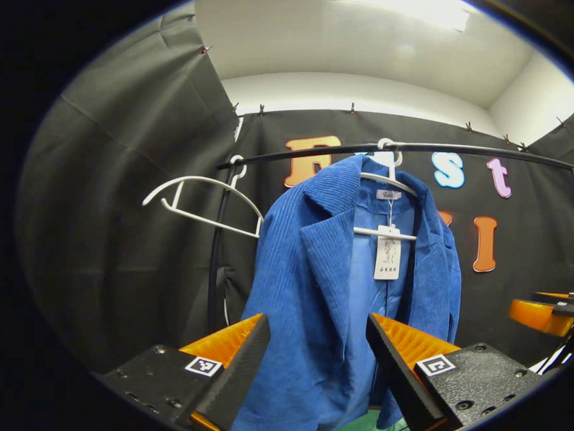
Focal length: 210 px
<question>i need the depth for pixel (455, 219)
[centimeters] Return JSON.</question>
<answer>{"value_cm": 69.7}</answer>
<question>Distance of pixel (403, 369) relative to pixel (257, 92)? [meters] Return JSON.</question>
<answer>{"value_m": 2.278}</answer>
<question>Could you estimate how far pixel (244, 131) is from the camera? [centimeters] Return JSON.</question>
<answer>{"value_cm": 115.1}</answer>
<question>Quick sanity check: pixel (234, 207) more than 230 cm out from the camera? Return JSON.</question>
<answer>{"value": false}</answer>
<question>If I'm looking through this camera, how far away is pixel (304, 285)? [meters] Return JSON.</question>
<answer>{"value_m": 0.201}</answer>
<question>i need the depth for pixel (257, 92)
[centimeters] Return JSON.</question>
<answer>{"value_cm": 172.6}</answer>
